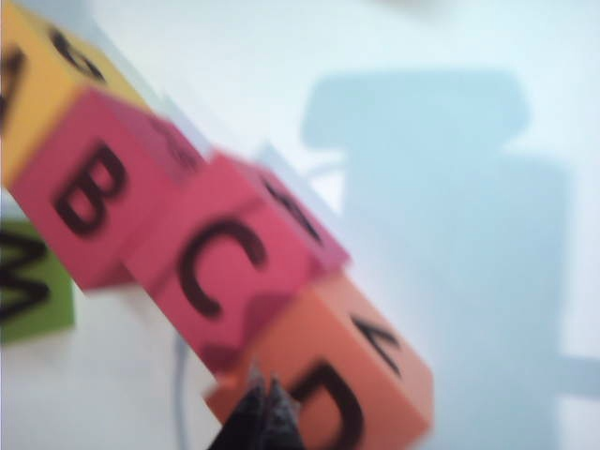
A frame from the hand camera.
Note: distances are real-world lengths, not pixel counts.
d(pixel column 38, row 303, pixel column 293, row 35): 16.3 cm
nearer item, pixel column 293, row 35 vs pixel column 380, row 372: pixel column 380, row 372
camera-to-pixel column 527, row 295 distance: 15.8 cm
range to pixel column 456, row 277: 16.4 cm
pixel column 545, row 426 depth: 15.5 cm
